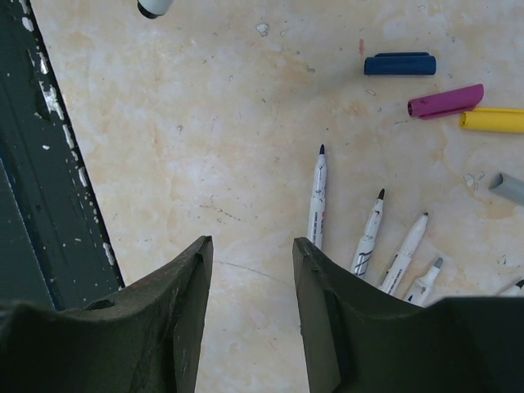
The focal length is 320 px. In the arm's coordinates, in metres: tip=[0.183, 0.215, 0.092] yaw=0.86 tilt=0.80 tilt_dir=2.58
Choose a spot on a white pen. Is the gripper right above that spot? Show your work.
White pen: pixel (403, 258)
Spot straight below the gripper: (272, 217)
Gap right in the picture ≈ 0.088 m
Gap up in the picture ≈ -0.023 m
Picture right, in the arm's axes = (cos(yaw), sin(yaw)) = (cos(0.86), sin(0.86)) = (0.652, 0.758)
Picture up, in the arm's axes = (-sin(yaw), cos(yaw)) = (-0.758, 0.652)
Move = gap right · picture right + gap up · picture up = 0.088 · (0.652, 0.758) + (-0.023) · (-0.758, 0.652) = (0.075, 0.052) m
Goal = tip + move = (0.183, 0.215) + (0.075, 0.052) = (0.258, 0.267) m
Distance to move = √(0.075² + 0.052²) = 0.091 m
Lined up (within 0.02 m)? 0.091 ≥ 0.02, so no
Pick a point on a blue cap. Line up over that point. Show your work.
Blue cap: pixel (417, 63)
Spot straight below the gripper: (272, 217)
Gap right in the picture ≈ 0.090 m
Gap up in the picture ≈ 0.100 m
Picture right, in the arm's axes = (cos(yaw), sin(yaw)) = (cos(0.86), sin(0.86)) = (0.652, 0.758)
Picture up, in the arm's axes = (-sin(yaw), cos(yaw)) = (-0.758, 0.652)
Move = gap right · picture right + gap up · picture up = 0.090 · (0.652, 0.758) + 0.100 · (-0.758, 0.652) = (-0.017, 0.133) m
Goal = tip + move = (0.183, 0.215) + (-0.017, 0.133) = (0.166, 0.348) m
Distance to move = √((-0.017)² + 0.133²) = 0.134 m
Lined up to begin with (within 0.02 m)? 0.134 ≥ 0.02, so no
